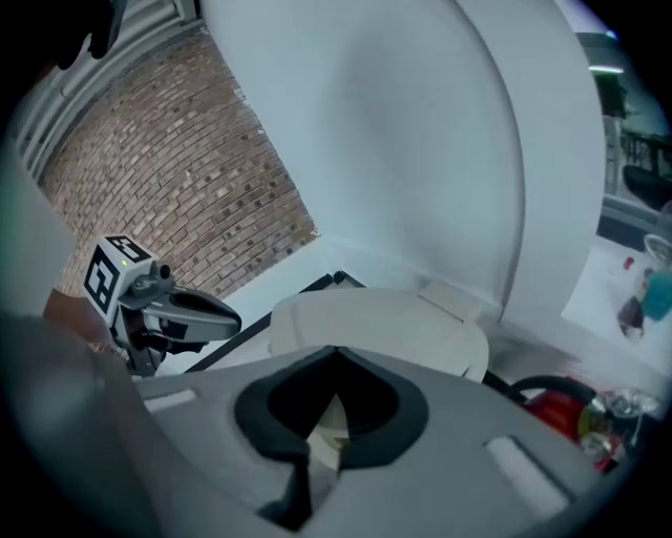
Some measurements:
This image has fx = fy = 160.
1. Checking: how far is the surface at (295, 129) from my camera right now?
46.6 cm
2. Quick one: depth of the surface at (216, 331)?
13.7 cm
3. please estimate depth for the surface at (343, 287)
109.8 cm
